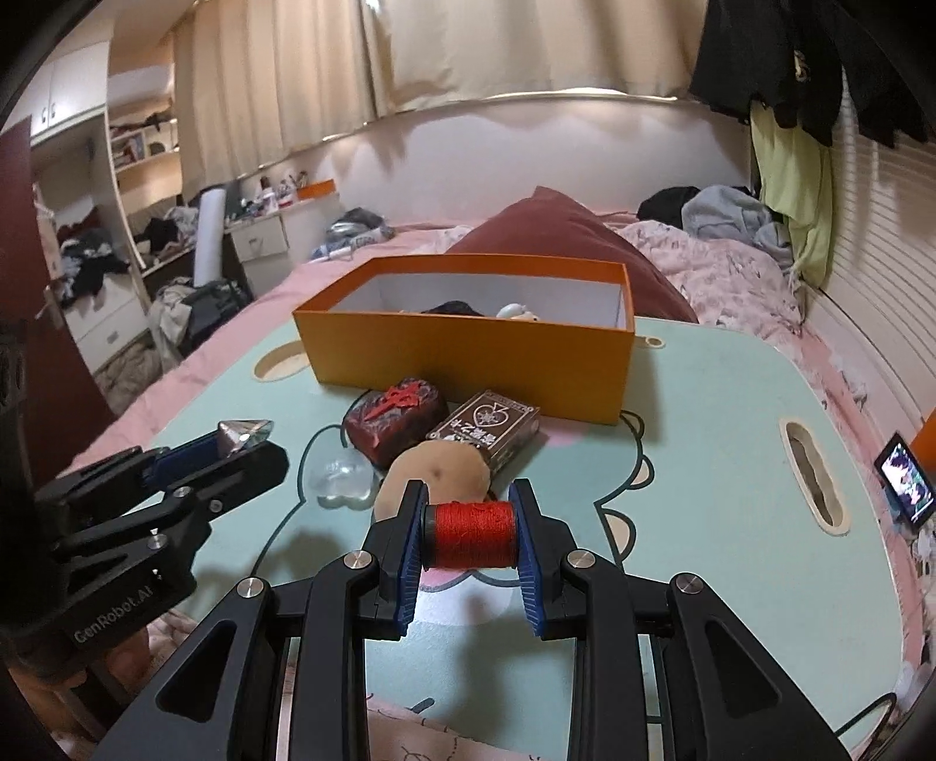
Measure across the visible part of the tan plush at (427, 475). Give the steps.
Physical size ≈ 5.0 cm
Opposite edges: (382, 484), (487, 465)
Size in pixels = sqrt((487 - 382)^2 + (484 - 465)^2) = 107 px
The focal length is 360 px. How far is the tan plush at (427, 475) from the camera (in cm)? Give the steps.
Distance = focal length * physical size / size in pixels = 360 * 5.0 / 107 = 16.8 cm
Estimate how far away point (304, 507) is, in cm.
18.8
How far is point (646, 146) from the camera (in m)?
0.975
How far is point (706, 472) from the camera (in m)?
0.176
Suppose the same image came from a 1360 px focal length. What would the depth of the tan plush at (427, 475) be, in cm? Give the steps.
Distance = focal length * physical size / size in pixels = 1360 * 5.0 / 107 = 63.6 cm
